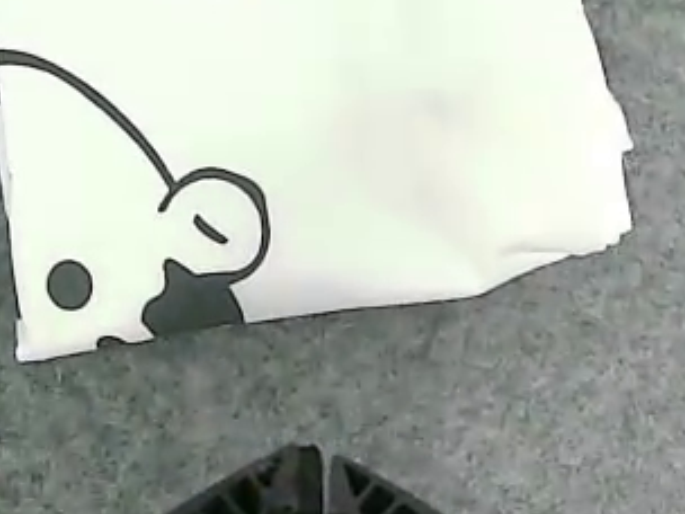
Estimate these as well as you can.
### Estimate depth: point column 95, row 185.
It's roughly 234 millimetres from the lens.

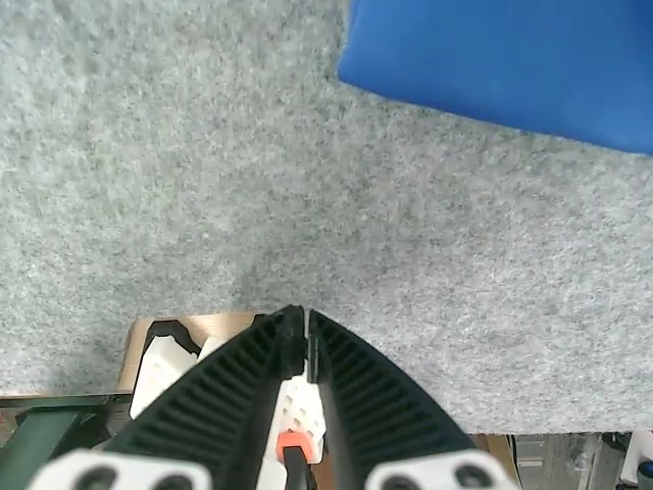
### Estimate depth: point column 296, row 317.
It's roughly 128 millimetres from the lens.

